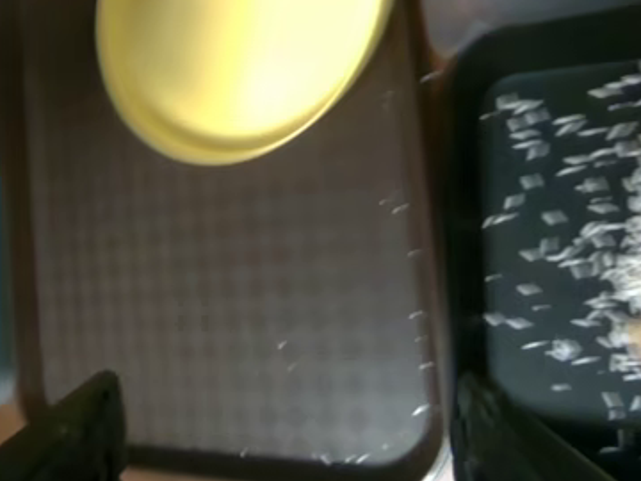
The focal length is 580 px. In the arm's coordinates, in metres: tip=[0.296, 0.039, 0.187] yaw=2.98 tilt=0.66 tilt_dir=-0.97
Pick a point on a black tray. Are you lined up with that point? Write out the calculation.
Black tray: at (538, 61)
Where the gripper would land if it went straight down: (480, 297)
Error right in the image ≈ 0.025 m
Error up in the image ≈ 0.105 m
Image right, in the arm's axes = (cos(yaw), sin(yaw)) = (cos(2.98), sin(2.98)) = (-0.987, 0.161)
Image up, in the arm's axes = (-sin(yaw), cos(yaw)) = (-0.161, -0.987)
Move = error right × image right + error up × image up = 0.025 × (-0.987, 0.161) + 0.105 × (-0.161, -0.987) = (-0.042, -0.100) m
Goal = tip + move = (0.296, 0.039) + (-0.042, -0.100) = (0.254, -0.061) m
Length of the move = √((-0.042)² + (-0.100)²) = 0.108 m
Lined up (within 0.02 m)? 0.108 ≥ 0.02, so no
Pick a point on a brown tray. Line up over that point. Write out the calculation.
Brown tray: at (225, 282)
Where the gripper would land if it went straight down: (480, 297)
Error right in the image ≈ -0.142 m
Error up in the image ≈ -0.001 m
Image right, in the arm's axes = (cos(yaw), sin(yaw)) = (cos(2.98), sin(2.98)) = (-0.987, 0.161)
Image up, in the arm's axes = (-sin(yaw), cos(yaw)) = (-0.161, -0.987)
Move = error right × image right + error up × image up = -0.142 × (-0.987, 0.161) + (-0.001) × (-0.161, -0.987) = (0.140, -0.022) m
Goal = tip + move = (0.296, 0.039) + (0.140, -0.022) = (0.436, 0.017) m
Length of the move = √(0.140² + (-0.022)²) = 0.142 m
Lined up before the move (within 0.02 m)? 0.142 ≥ 0.02, so no
